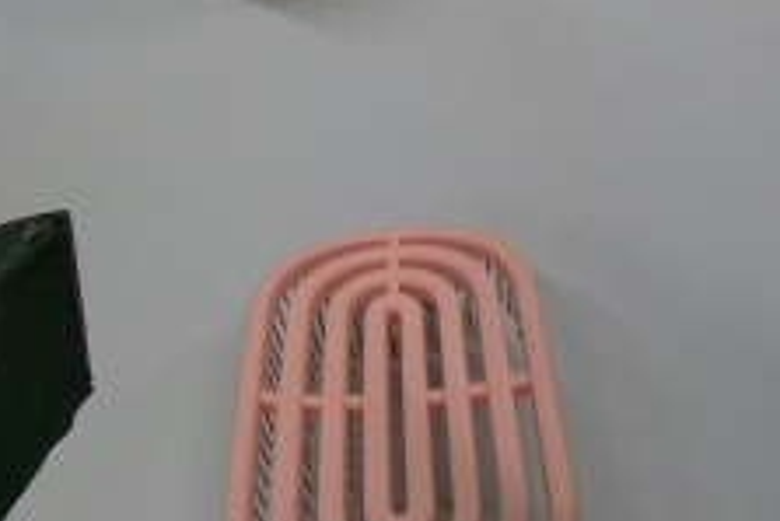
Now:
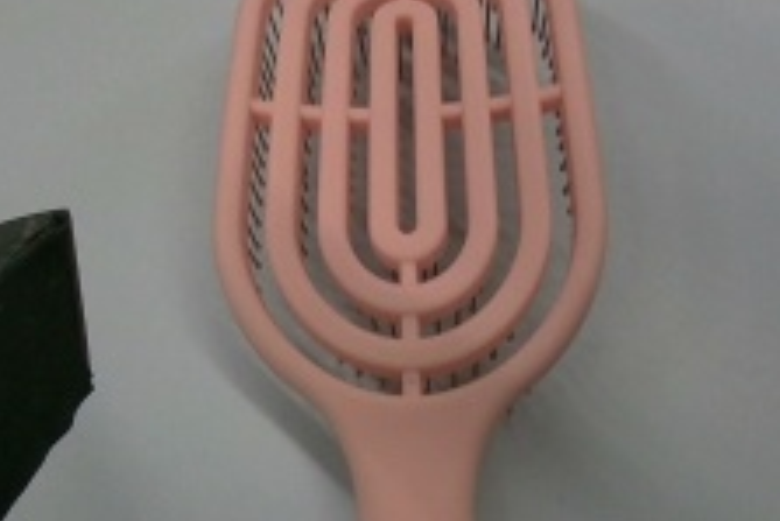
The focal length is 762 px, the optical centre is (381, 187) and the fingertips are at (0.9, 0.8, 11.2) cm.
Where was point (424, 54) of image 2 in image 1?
[411, 344]
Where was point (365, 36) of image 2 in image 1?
[360, 328]
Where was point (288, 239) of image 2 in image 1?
out of view
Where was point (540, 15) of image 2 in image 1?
[510, 302]
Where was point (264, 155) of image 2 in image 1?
[270, 439]
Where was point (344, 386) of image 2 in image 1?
out of view
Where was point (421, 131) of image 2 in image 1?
[409, 415]
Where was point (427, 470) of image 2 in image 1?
out of view
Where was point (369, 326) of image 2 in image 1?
out of view
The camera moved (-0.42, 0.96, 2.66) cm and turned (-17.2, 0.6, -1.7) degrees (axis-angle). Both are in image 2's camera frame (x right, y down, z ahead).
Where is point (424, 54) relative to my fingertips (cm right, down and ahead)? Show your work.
Same point in image 1: (411, 344)
Lens distortion: small
With the camera's turn undone = (411, 344) rotated by (17.2, -0.6, 1.7) degrees = (401, 114)
Parallax in y = 114 - 54 = 60 px
Pixels from centre = 114 - 187 = -73 px
Depth = (focal length * move down - pixels from centre * move ahead) / parallax = (762 * 0.96 - (-73) * 2.66) / 60 = (731.52 - (-194.18)) / 60 = 925.7 / 60 = 15.4 cm
Right of the camera = (x - centre x) * depth / focal length = (424 - 381) * 15.4 / 762 = 0.9 cm
Down from the camera = (y - centre y) * depth / focal length = (54 - 187) * 15.4 / 762 = -2.7 cm
From the fingertips = (right, down, depth) - fingertips = (0.9, -2.7, 15.4) - (0.9, 0.8, 11.2) = (0.0, -3.5, 4.2) cm
If I closed now, would that point be between the fingertips? no
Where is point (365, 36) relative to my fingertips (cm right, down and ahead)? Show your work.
Same point in image 1: (360, 328)
Lens distortion: small
With the camera's turn undone = (360, 328) rotated by (17.2, -0.6, 1.7) degrees = (351, 97)
Parallax in y = 97 - 36 = 61 px
Pixels from centre = 97 - 187 = -90 px
Depth = (focal length * move down - pixels from centre * move ahead) / parallax = (762 * 0.96 - (-90) * 2.66) / 61 = (731.52 - (-239.4)) / 61 = 970.92 / 61 = 15.9 cm
Right of the camera = (x - centre x) * depth / focal length = (365 - 381) * 15.9 / 762 = -0.3 cm
Down from the camera = (y - centre y) * depth / focal length = (36 - 187) * 15.9 / 762 = -3.2 cm
From the fingertips = (right, down, depth) - fingertips = (-0.3, -3.2, 15.9) - (0.9, 0.8, 11.2) = (-1.2, -4.0, 4.7) cm
If I closed now, would that point be between the fingertips? no
